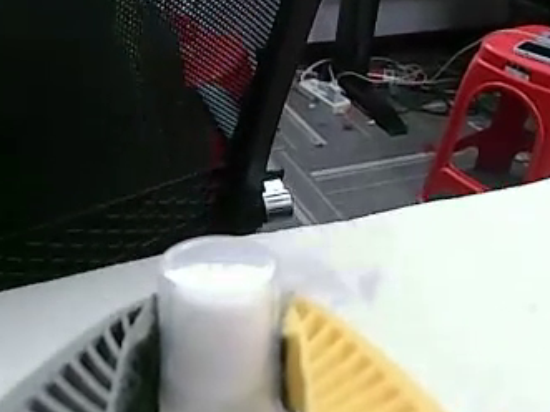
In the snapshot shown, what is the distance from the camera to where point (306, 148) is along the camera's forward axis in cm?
174.4

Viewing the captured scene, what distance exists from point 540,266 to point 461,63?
1.77 m

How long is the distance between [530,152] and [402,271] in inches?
50.23

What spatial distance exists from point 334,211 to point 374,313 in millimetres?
1127

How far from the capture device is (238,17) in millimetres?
471

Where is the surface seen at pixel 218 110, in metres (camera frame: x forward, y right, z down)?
(0.552, -0.042, -0.071)

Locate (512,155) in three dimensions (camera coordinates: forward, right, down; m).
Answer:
(1.645, 0.513, -0.110)

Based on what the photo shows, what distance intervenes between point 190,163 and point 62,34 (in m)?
0.20

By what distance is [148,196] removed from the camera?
0.59 m

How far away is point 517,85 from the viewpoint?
4.608 ft

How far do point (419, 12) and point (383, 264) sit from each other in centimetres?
181.5

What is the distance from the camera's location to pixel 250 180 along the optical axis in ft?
2.07

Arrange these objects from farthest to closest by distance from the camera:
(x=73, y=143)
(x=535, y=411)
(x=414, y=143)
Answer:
1. (x=414, y=143)
2. (x=73, y=143)
3. (x=535, y=411)

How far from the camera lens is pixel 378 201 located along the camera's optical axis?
5.193 ft

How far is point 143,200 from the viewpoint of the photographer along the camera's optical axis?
23.34 inches

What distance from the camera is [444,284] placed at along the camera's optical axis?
43.0cm

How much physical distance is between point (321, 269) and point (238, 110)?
0.18 metres

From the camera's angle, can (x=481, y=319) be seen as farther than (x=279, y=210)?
No

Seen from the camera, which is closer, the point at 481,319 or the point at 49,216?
the point at 481,319

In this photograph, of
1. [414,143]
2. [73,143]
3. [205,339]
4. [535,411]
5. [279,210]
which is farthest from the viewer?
[414,143]

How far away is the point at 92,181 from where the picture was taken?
0.54 meters

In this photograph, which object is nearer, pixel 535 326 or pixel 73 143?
pixel 535 326

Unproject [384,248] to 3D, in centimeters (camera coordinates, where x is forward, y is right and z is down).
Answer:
(44.9, 6.5, 2.5)
